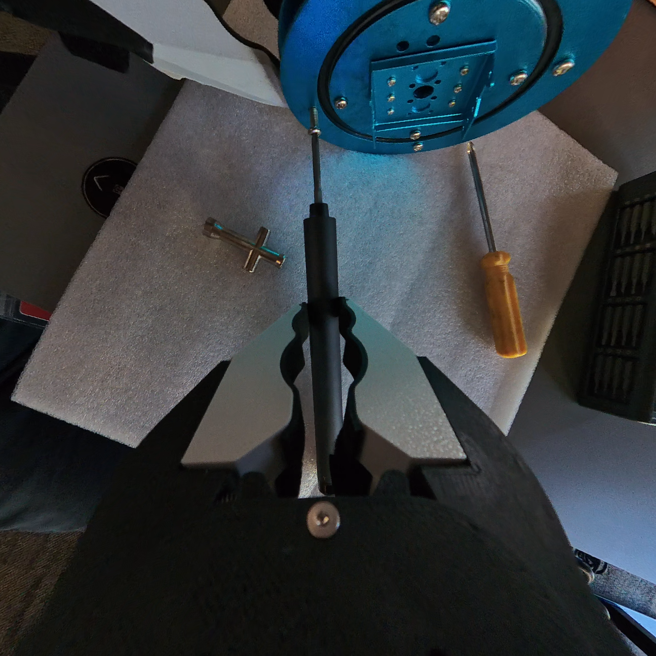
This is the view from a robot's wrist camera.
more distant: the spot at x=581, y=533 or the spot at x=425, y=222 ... The spot at x=581, y=533.
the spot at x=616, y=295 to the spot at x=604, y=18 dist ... 17.6 centimetres.
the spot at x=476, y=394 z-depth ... 18.9 centimetres.
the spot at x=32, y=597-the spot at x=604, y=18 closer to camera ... The spot at x=604, y=18.
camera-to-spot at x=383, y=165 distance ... 17.5 centimetres.
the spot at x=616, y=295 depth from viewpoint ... 19.7 centimetres.
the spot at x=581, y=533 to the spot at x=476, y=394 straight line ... 14.7 centimetres.
